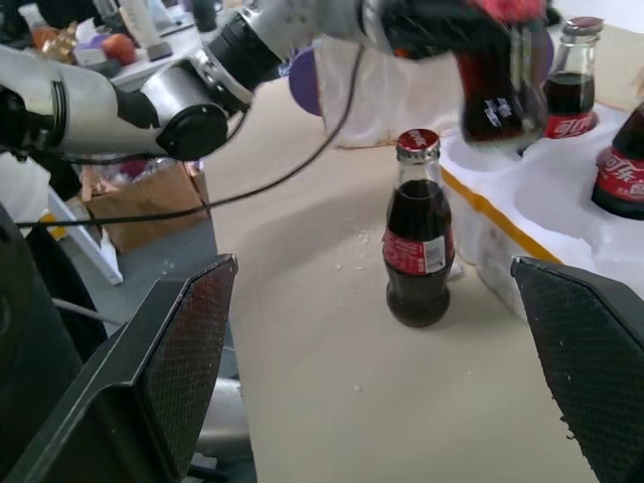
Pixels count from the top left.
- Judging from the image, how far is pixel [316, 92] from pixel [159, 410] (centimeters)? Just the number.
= 54.1
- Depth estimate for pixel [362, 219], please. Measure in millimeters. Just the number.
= 475
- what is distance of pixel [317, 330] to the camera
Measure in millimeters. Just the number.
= 377
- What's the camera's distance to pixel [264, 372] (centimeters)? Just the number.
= 35.6
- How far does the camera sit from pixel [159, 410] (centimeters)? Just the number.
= 6.2
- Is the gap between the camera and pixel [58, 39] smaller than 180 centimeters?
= yes
